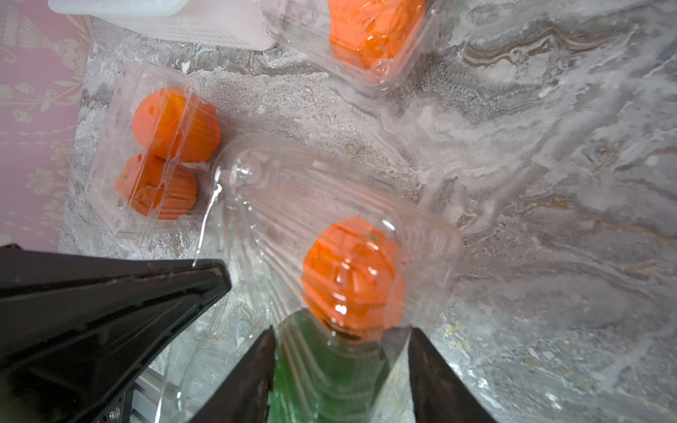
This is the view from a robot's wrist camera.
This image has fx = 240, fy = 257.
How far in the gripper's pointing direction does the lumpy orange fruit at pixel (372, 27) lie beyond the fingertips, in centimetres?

roughly 12.2 centimetres

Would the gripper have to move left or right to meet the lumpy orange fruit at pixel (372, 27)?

right

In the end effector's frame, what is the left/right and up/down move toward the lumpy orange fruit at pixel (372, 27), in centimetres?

right: 2.0 centimetres; up: 11.6 centimetres

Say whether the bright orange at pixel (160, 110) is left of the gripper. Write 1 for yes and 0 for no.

1

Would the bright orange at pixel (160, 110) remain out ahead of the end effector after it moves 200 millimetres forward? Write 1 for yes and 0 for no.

0

